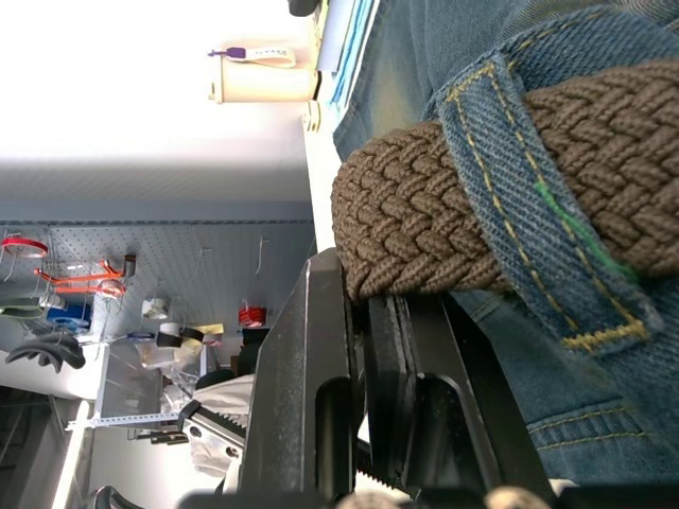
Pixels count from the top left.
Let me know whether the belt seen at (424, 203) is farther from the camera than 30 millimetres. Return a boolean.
true
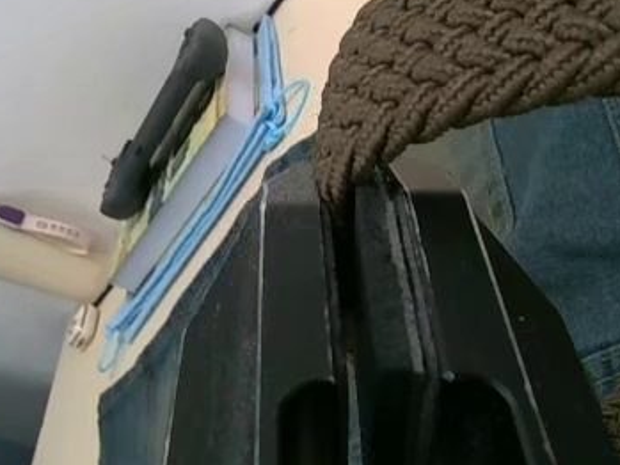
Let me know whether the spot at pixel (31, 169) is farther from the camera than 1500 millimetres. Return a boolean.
false
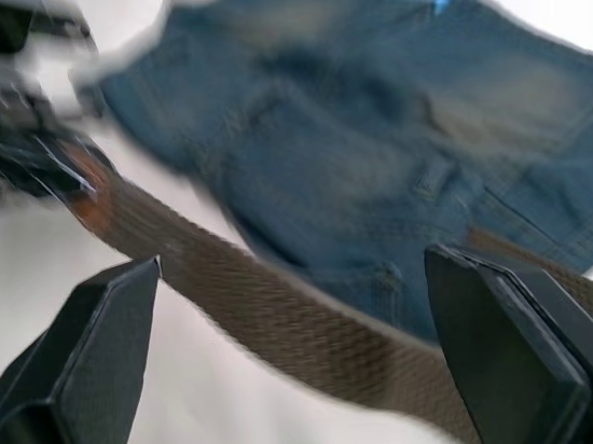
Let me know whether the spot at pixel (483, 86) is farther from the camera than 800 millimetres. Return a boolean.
false
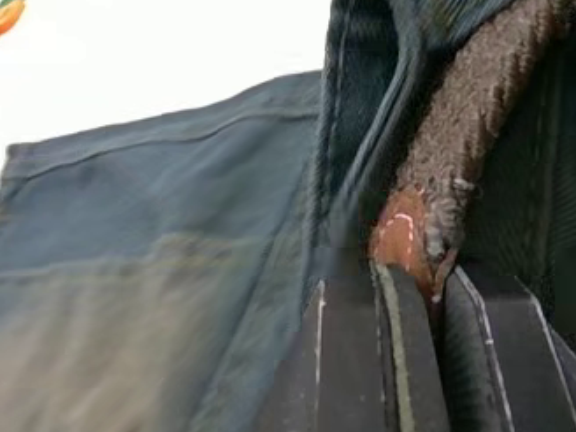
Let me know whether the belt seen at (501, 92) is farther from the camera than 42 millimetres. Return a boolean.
true
